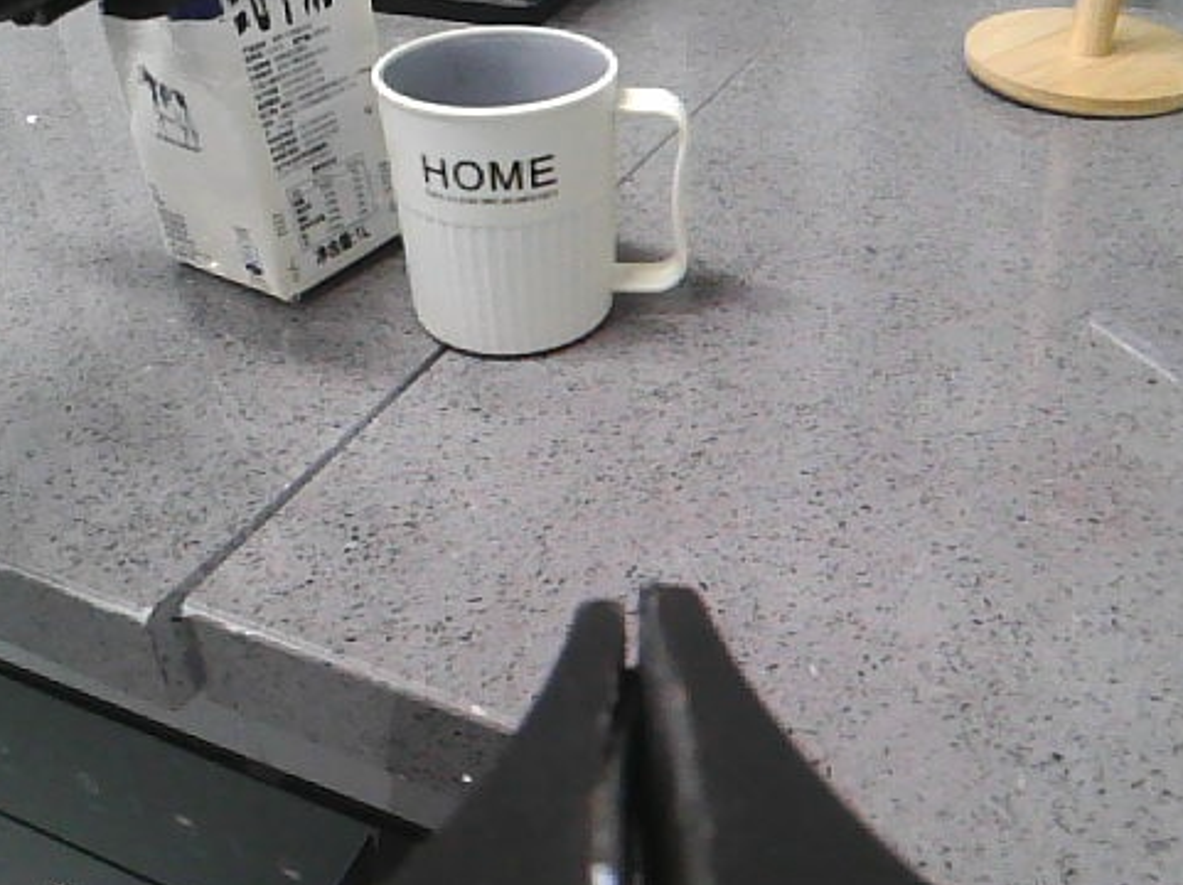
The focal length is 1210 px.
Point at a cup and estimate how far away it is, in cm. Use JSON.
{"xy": [505, 192], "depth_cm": 39.8}
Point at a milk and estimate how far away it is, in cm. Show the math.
Location: (259, 119)
Opposite edges: (115, 58), (374, 33)
Apparent span = sqrt((374 - 115)^2 + (58 - 33)^2) = 260 px
Physical span: about 9.3 cm
Depth = focal length * physical span / apparent span = 1210 * 9.3 / 260 = 43.3 cm
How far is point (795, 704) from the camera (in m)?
0.306
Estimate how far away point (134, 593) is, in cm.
34.5
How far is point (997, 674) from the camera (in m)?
0.313
